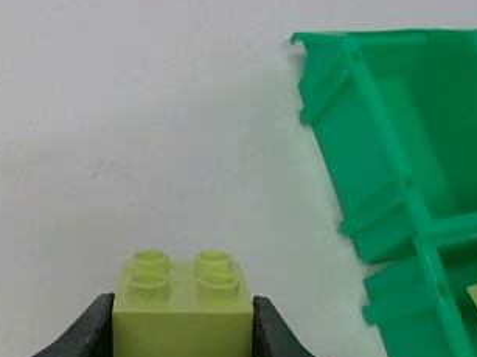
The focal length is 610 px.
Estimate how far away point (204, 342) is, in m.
0.132
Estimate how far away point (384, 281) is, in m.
0.395
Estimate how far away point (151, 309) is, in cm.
13.1
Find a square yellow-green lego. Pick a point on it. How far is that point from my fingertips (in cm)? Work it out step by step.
Where the fingertips would meet: pixel (186, 307), depth ≈ 14.9 cm
Square yellow-green lego: pixel (184, 315), depth ≈ 13.0 cm
Forward = object depth - fingertip depth = 13.0 - 14.9 = -1.9 cm
Right of the fingertips ≈ 0.0 cm
Down from the fingertips ≈ 0.0 cm
Straight-line distance = sqrt(forward^2 + right^2 + down^2) = sqrt((-1.9)^2 + 0.0^2 + 0.0^2) = 1.9 cm
